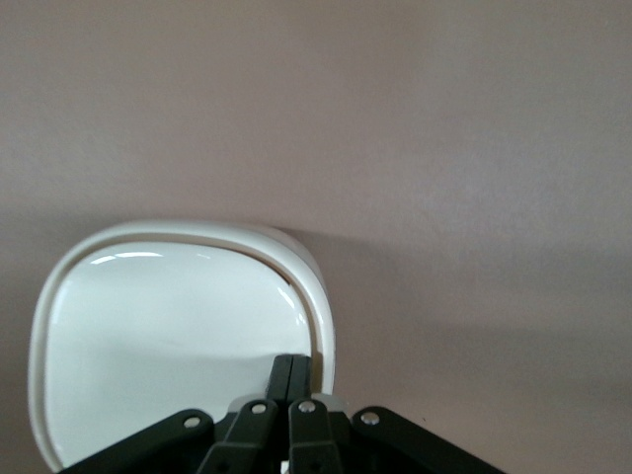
Q1. Please verify whether the lens is less than 20 inches from point <523, 247>. (yes/no)
A1. yes

Q2. depth of the lid near <168, 337>
Report lengths in inches.
A2. about 6.8 inches

Q3. Now find how far the lid near <168, 337> is from point <239, 412>. Report lengths in inches.
A3. about 3.2 inches

